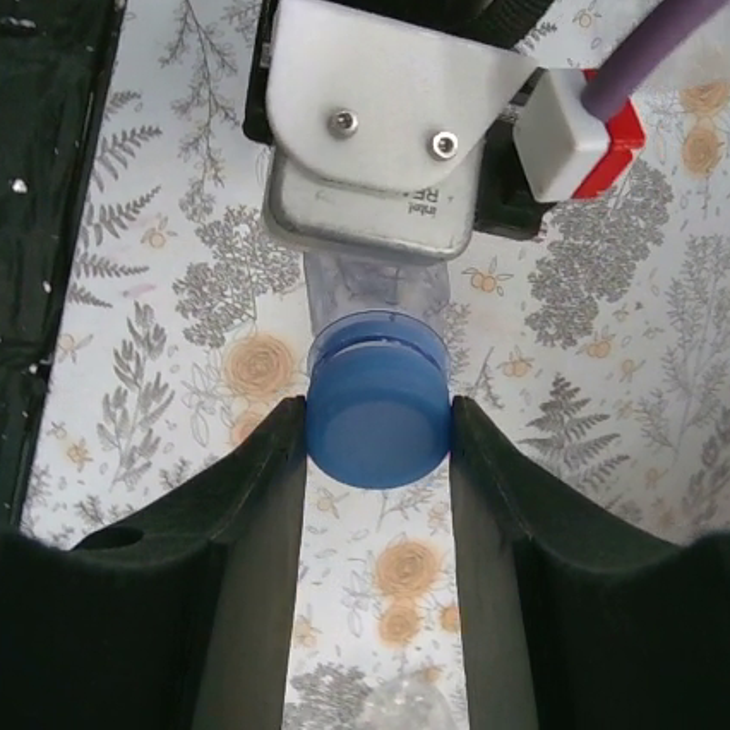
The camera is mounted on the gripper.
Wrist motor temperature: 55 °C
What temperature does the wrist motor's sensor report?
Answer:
55 °C
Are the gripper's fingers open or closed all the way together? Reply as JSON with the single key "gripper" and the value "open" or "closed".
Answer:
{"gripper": "open"}
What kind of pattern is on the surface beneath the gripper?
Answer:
A floral, leafy print
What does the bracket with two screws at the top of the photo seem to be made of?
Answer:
It seems to be made of metal.
I need the width of the blue cap seen at (379, 418). Round it.
Answer:
About 3cm.
